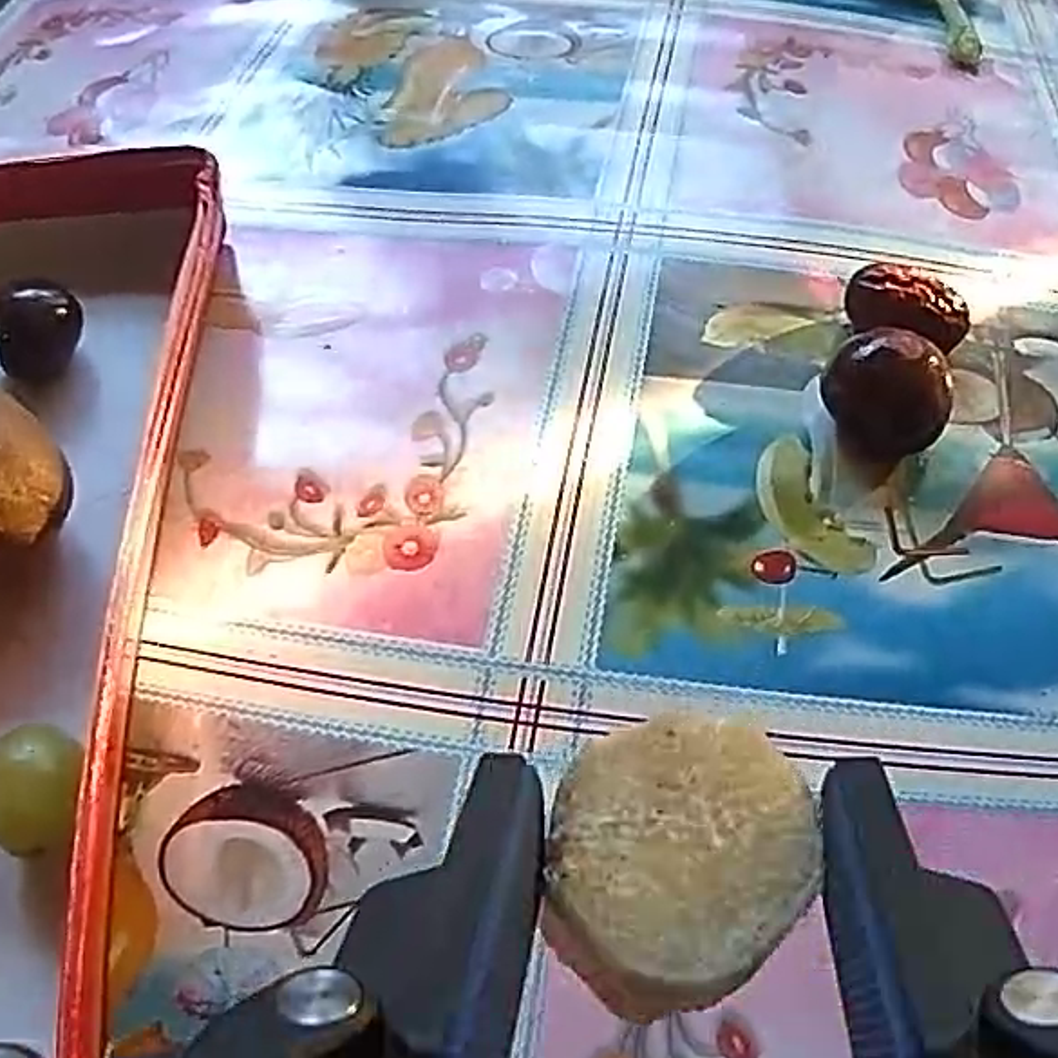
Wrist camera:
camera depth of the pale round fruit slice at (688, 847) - 106 millimetres.
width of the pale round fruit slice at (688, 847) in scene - 30 millimetres.
